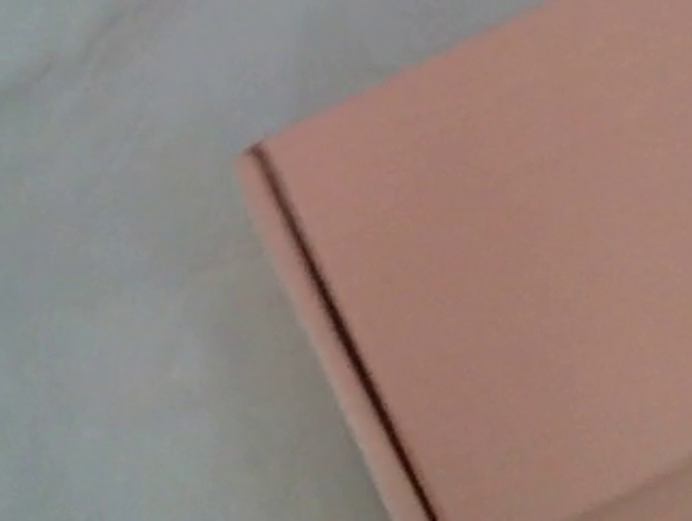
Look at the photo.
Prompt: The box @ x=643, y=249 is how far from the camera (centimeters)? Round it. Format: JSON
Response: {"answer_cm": 17}

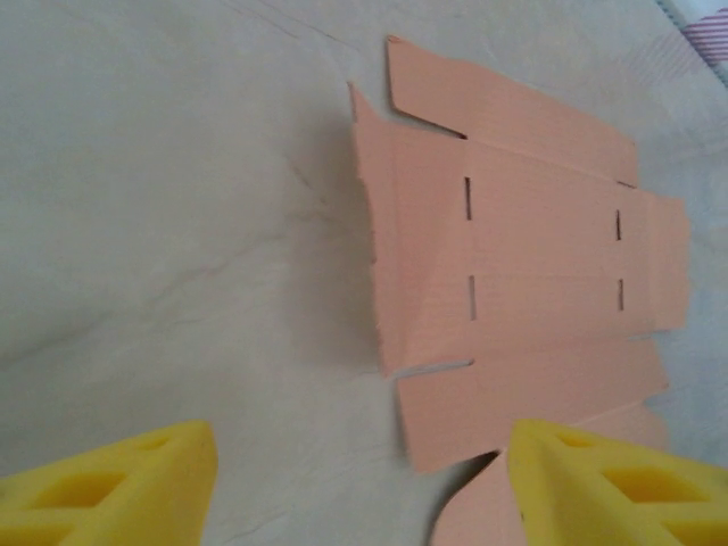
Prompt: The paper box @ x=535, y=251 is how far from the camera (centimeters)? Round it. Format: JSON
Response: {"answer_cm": 24}

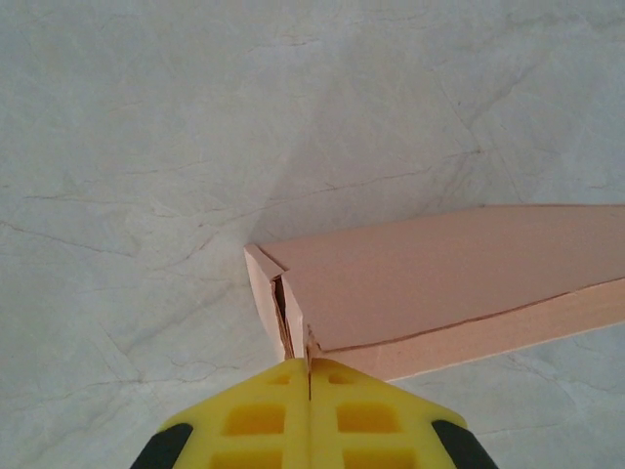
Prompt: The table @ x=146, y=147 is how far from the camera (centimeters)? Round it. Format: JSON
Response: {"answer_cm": 19}

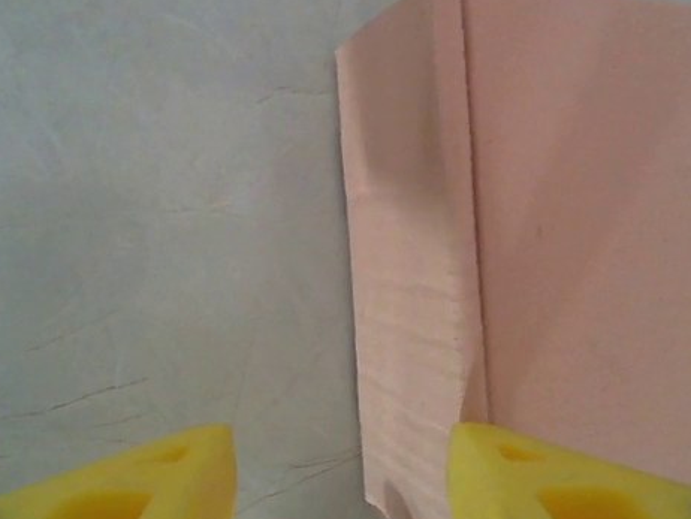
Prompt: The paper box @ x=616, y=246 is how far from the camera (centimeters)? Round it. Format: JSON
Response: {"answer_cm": 11}

